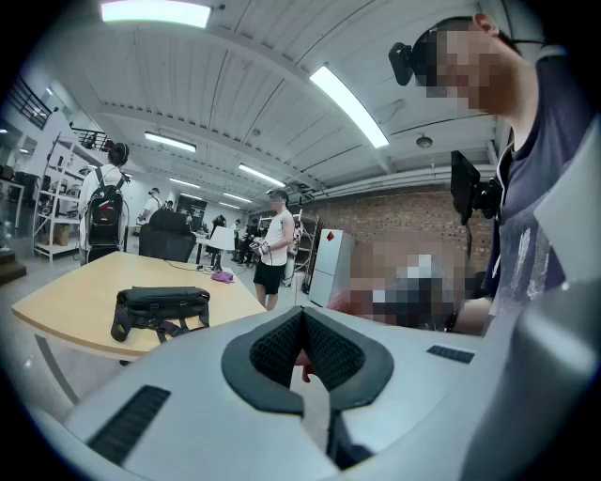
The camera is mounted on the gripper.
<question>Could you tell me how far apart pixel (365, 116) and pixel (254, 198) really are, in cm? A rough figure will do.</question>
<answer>Close to 494 centimeters.</answer>
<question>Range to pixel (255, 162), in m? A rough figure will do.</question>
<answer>It's about 2.96 meters away.</answer>
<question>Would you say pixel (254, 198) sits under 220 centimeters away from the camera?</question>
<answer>No.</answer>
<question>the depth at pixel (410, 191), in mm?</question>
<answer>Close to 2193 millimeters.</answer>
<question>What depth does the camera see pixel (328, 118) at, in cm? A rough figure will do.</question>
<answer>That's 165 centimeters.</answer>
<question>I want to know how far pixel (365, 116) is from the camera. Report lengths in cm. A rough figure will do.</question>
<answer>Close to 114 centimeters.</answer>
